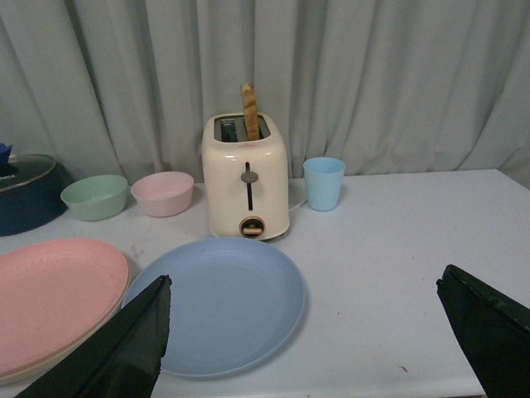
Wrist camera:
To drag the pink plate at (63, 286) toward the centre of the photo, which way should it be pulled, right or left?
right
Would shoving the pink plate at (63, 286) leftward bring it closer to the middle of the picture?
no
